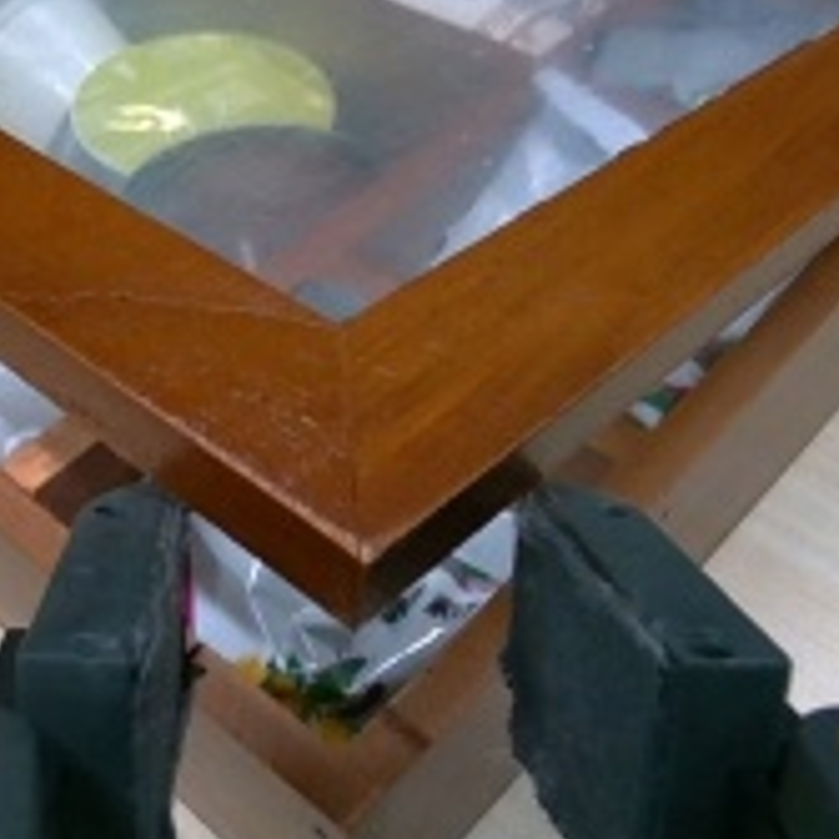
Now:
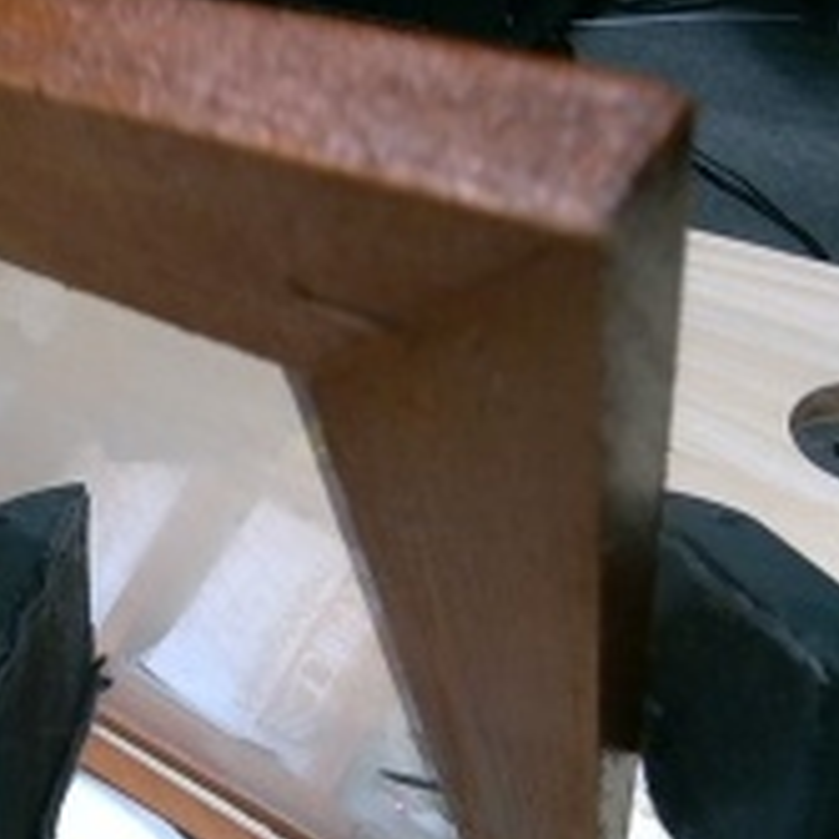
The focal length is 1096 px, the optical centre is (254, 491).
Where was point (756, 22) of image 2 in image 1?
out of view
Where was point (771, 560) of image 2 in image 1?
on the gripper
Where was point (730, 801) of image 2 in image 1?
on the gripper
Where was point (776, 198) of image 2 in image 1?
out of view
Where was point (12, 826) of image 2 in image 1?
on the gripper
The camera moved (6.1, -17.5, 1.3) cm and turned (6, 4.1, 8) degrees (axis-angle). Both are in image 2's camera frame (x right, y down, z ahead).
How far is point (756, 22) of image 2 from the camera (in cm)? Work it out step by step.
Same point in image 1: out of view, so can't triangulate
Estimated depth ≈ 176.5 cm
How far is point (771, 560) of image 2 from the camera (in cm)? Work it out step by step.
Same point in image 1: it moves with the camera, so can't triangulate
Estimated depth ≈ 8.1 cm
